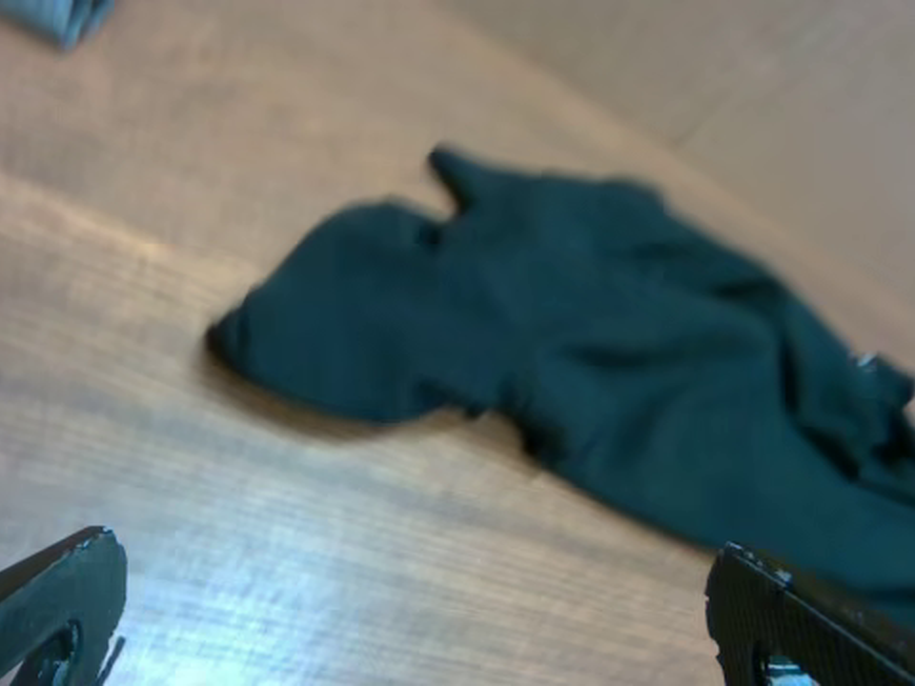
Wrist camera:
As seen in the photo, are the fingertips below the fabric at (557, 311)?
yes
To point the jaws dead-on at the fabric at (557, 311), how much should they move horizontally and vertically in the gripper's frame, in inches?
2.3 to the right, 1.3 down
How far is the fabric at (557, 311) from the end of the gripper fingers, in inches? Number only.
7.5
